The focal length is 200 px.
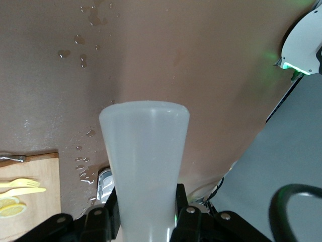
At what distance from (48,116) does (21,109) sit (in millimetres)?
45

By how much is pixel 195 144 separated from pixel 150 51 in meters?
0.423

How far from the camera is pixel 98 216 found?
11.0cm

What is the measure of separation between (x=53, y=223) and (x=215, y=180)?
1085 mm

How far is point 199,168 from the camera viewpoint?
869 mm

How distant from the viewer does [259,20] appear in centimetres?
45.4

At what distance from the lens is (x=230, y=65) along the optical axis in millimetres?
511

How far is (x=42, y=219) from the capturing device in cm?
55.7

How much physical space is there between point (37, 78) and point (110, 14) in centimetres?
15.9

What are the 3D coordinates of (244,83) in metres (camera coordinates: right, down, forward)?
(0.251, -0.119, 0.594)

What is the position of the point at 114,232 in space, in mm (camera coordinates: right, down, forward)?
(-31, 72, 126)

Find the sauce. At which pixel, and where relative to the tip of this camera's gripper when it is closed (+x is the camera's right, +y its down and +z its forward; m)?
(144, 146), offset (-0.001, -0.044, -0.035)

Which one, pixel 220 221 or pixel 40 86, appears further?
pixel 40 86

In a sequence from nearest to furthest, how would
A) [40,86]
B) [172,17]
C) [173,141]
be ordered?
[173,141] < [40,86] < [172,17]

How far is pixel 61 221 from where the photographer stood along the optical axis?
0.104 metres

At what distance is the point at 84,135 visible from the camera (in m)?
0.448

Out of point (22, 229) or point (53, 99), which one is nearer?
point (53, 99)

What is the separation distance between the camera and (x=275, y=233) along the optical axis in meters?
0.071
